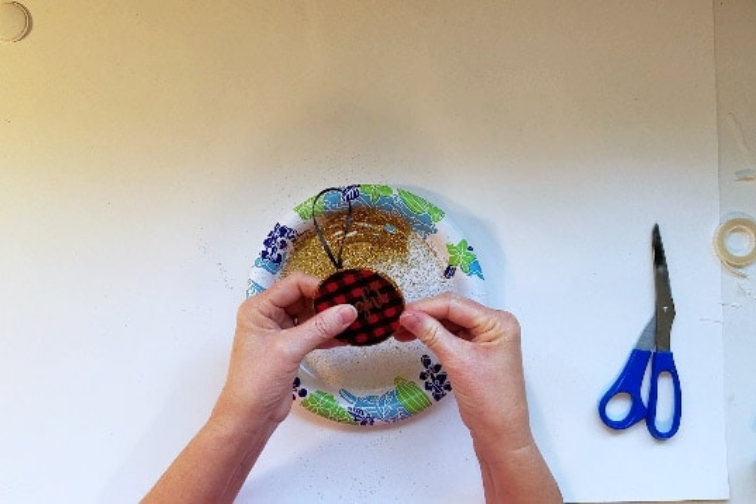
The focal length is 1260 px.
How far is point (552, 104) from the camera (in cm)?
118.5
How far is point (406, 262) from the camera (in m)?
1.17
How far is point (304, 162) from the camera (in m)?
1.18
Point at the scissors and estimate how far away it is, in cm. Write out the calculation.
Pixel: (658, 362)
Edge pixels: (652, 435), (658, 224)
Size in the image = √((658 − 652)² + (435 − 224)²) = 211 px
True size ≈ 19.8 cm
Depth = focal length × true size / size in the image = 1260 × 19.8 / 211 = 118.2 cm
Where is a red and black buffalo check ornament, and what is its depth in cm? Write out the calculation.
Pixel: (366, 303)
Edge pixels: (327, 278), (396, 328)
Size in the image = √((396 − 327)² + (328 − 278)²) = 85 px
True size ≈ 7.4 cm
Depth = focal length × true size / size in the image = 1260 × 7.4 / 85 = 109.7 cm
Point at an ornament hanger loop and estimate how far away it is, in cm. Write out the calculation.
Pixel: (345, 227)
Edge pixels: (332, 187), (337, 269)
Size in the image = √((337 − 332)² + (269 − 187)²) = 82 px
True size ≈ 7.6 cm
Depth = focal length × true size / size in the image = 1260 × 7.6 / 82 = 116.8 cm
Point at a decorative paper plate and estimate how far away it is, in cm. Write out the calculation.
Pixel: (393, 255)
Edge pixels: (370, 185), (373, 424)
Size in the image = √((373 − 370)² + (424 − 185)²) = 239 px
True size ≈ 22.1 cm
Depth = focal length × true size / size in the image = 1260 × 22.1 / 239 = 116.5 cm
